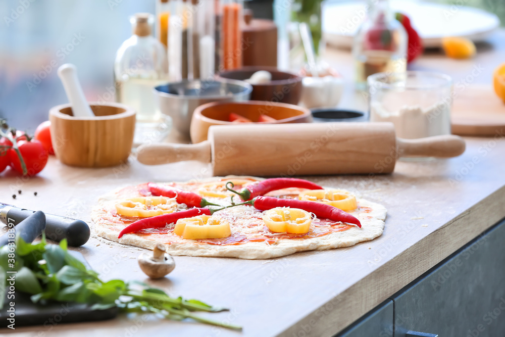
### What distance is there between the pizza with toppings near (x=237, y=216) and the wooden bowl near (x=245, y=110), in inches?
Approx. 13.0 inches.

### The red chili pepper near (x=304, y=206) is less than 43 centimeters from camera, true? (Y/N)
N.

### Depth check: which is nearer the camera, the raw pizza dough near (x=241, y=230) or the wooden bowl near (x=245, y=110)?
The raw pizza dough.

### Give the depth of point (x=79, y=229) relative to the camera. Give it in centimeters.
Approx. 93.6 centimeters.

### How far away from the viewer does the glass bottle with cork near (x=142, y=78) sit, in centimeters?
Approx. 141.1 centimeters.

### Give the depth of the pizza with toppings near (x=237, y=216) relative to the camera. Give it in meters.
Approx. 1.020 meters.

